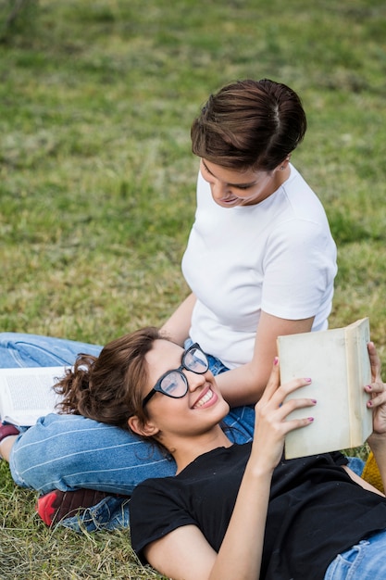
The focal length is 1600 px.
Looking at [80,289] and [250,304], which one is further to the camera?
[80,289]

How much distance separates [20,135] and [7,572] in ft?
27.6

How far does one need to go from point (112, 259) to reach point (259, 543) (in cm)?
557

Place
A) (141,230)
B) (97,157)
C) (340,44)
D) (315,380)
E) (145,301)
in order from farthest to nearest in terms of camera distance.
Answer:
(340,44) > (97,157) > (141,230) > (145,301) > (315,380)

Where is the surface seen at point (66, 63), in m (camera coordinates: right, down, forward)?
(-1.37, -2.44, 17.21)

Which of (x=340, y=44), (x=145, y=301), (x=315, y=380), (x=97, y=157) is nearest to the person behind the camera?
(x=315, y=380)

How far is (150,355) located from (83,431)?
0.40 meters

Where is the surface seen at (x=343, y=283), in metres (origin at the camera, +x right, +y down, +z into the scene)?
(0.85, -0.03, 8.99)

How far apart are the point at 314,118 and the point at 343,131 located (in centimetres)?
67

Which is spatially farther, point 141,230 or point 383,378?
point 141,230

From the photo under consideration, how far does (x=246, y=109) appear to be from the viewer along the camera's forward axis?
4.74 m

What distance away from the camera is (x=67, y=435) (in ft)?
17.3

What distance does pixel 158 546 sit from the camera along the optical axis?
4420 mm

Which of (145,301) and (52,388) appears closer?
(52,388)

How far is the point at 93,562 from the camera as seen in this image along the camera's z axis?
4947 mm

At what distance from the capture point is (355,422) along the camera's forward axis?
4.02m

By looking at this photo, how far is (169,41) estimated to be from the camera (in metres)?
19.3

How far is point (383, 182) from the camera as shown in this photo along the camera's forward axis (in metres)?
11.9

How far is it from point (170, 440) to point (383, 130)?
9190 millimetres

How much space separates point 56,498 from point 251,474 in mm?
1531

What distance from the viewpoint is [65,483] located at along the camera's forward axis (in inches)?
209

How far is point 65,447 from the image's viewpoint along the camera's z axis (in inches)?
205

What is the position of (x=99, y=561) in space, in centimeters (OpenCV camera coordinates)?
(-29, 84, 495)
